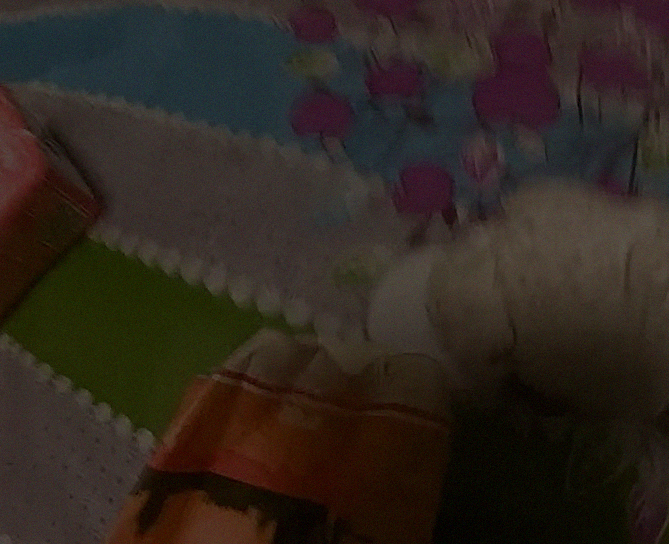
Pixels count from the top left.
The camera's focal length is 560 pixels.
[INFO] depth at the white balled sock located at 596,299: 3.9 inches
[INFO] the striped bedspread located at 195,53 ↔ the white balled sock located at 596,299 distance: 6.3 inches
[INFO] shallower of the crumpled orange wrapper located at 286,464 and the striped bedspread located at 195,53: the crumpled orange wrapper
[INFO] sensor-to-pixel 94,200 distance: 6.7 inches
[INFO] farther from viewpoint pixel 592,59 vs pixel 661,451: pixel 592,59
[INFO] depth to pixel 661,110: 5.9 inches
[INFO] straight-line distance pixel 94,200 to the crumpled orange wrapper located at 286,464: 4.5 inches
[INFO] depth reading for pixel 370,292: 5.6 inches
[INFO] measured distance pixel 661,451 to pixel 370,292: 3.3 inches
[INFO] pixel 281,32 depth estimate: 7.3 inches
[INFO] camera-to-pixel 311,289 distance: 5.8 inches
